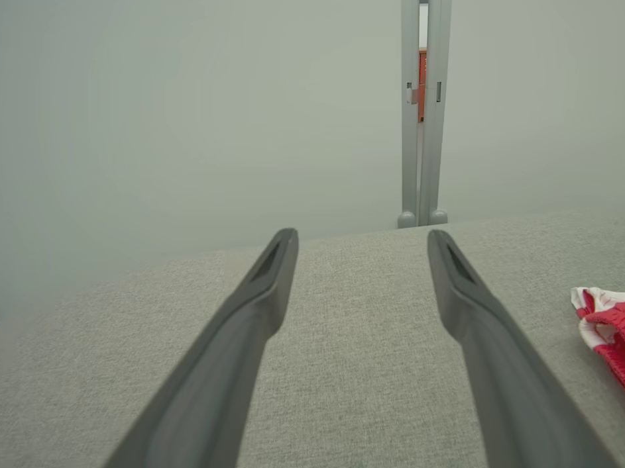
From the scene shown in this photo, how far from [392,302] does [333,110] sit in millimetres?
430

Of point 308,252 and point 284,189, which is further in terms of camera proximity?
point 284,189

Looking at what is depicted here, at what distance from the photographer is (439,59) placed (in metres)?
0.53

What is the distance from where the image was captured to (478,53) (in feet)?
1.71

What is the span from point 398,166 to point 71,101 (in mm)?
595

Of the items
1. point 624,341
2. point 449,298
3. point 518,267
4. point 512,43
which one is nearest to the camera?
point 449,298

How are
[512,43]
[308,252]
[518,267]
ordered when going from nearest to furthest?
[518,267] → [308,252] → [512,43]

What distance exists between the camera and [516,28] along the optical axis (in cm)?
49.9

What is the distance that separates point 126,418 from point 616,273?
0.39 m

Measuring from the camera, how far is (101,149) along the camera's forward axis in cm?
62.6

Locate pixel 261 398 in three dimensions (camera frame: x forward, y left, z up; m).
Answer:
(0.209, 0.031, -0.102)

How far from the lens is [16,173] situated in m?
0.65

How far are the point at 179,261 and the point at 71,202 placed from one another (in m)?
0.44

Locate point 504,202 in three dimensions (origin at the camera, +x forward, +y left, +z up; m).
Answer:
(0.660, -0.418, 0.069)

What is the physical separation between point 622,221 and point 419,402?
0.35 m

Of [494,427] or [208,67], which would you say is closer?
[494,427]

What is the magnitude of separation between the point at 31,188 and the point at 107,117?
22.2cm

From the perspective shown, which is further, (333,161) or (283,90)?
(333,161)

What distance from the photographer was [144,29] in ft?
1.74

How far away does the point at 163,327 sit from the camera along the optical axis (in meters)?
0.28

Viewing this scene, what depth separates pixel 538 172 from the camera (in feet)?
2.05

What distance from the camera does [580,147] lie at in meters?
0.59

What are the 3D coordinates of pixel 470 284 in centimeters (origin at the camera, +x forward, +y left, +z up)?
(7.9, -4.0, -1.3)
